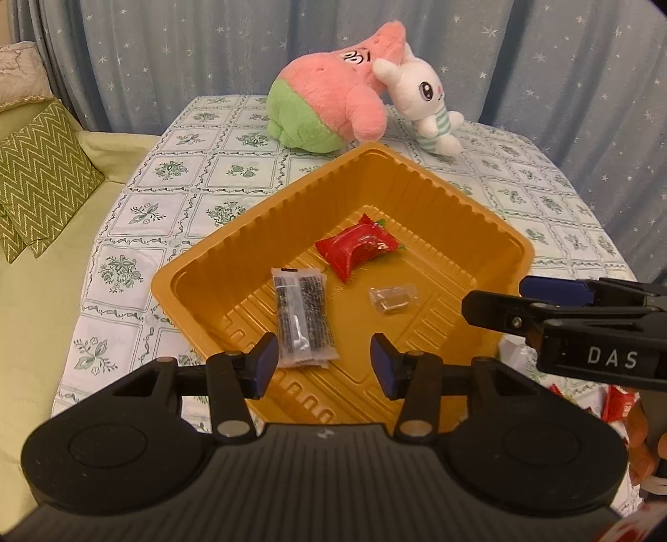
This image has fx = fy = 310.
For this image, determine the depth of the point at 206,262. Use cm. approx. 22 centimeters
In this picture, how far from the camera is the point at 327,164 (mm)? approx. 290 millimeters
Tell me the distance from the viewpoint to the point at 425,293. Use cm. approx. 29 centimeters
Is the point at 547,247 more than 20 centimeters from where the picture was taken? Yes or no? yes
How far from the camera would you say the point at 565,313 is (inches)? approx. 4 inches
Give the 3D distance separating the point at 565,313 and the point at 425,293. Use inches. approx. 7 inches
